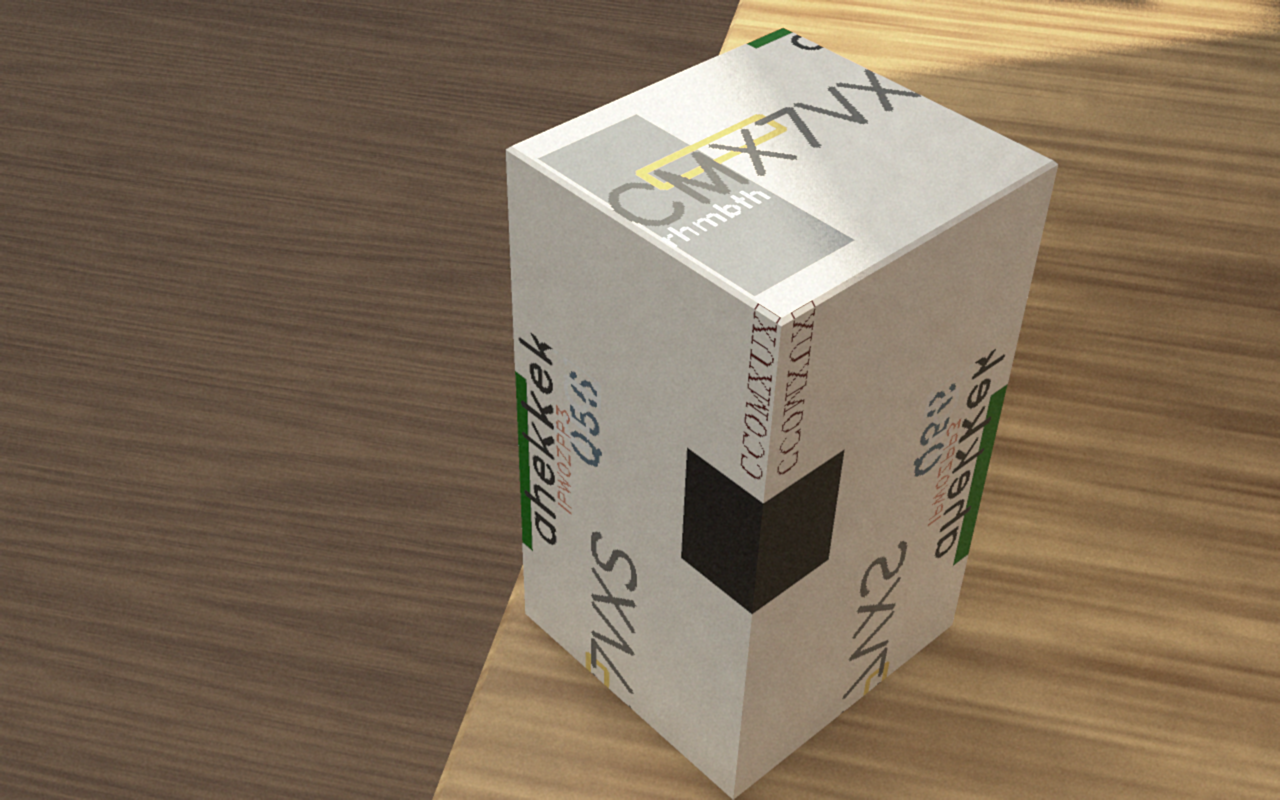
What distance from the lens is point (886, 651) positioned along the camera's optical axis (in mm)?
334

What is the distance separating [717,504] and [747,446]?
0.019 meters

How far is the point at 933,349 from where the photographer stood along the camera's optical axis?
27.6 centimetres

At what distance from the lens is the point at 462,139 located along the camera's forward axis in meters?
1.936

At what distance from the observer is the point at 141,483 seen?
1.454 m

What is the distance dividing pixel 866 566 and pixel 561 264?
0.087m

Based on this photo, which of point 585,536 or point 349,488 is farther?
point 349,488

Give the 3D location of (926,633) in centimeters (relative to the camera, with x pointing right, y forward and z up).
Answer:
(6.4, 34.5, -5.2)

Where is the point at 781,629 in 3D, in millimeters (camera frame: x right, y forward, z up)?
(27, 291, -43)

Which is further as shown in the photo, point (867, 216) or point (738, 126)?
point (738, 126)

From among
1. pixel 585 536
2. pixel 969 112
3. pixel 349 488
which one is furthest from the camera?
pixel 349 488

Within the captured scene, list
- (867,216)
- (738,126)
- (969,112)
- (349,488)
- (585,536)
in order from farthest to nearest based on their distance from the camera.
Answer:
1. (349,488)
2. (969,112)
3. (585,536)
4. (738,126)
5. (867,216)

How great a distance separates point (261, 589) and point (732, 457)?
1.159 meters

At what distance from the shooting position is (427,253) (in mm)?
1747

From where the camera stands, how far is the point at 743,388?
0.822 feet

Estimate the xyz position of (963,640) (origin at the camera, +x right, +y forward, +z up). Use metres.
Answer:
(0.074, 0.351, -0.055)

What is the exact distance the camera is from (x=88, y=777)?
1.203 metres

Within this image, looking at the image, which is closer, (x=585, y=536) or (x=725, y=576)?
(x=725, y=576)

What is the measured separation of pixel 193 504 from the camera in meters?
1.434

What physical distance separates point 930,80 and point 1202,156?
0.318ft

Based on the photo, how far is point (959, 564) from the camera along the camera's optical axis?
338 millimetres

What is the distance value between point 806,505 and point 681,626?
0.144 ft
